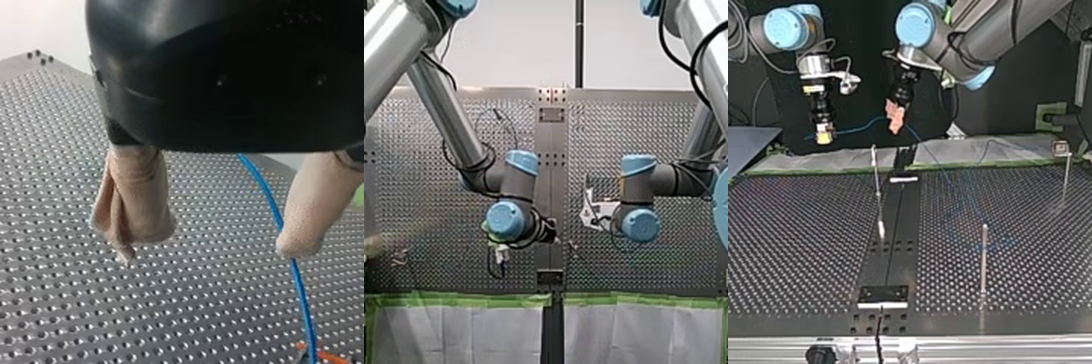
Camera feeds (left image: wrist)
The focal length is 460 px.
The image puts pixel 105,282 at a depth of 49.6 centimetres.
Pixel 169,269 appears at a camera distance of 54.6 centimetres.
Of pixel 294,323 and pixel 47,17, the one with the larger depth is pixel 47,17.
In the real scene, pixel 47,17 and pixel 211,205 are separated by 99.7 centimetres, point to point.
